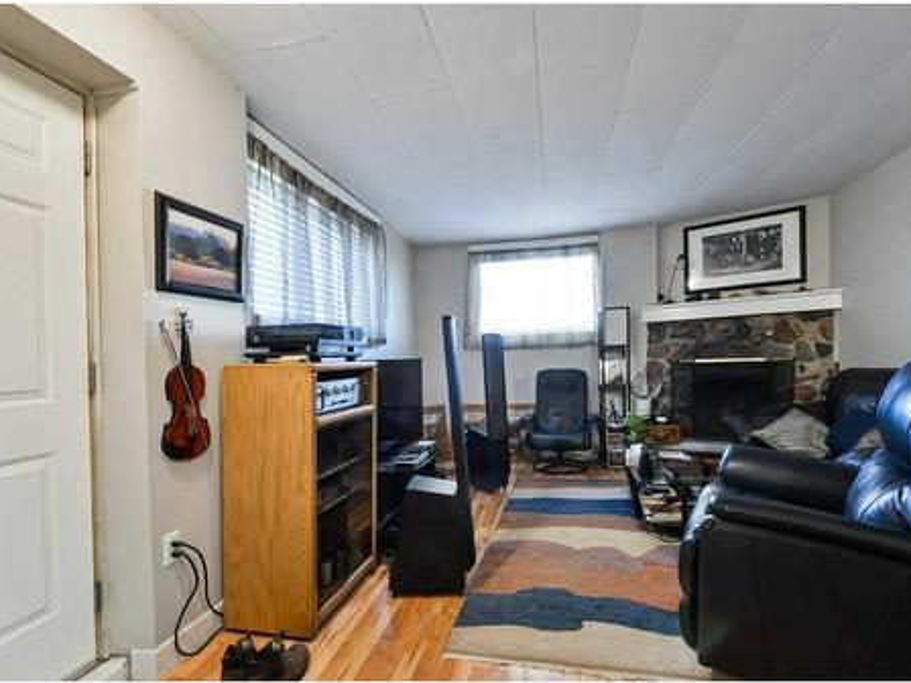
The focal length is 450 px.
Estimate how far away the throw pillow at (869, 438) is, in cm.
252.1
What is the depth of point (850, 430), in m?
2.795
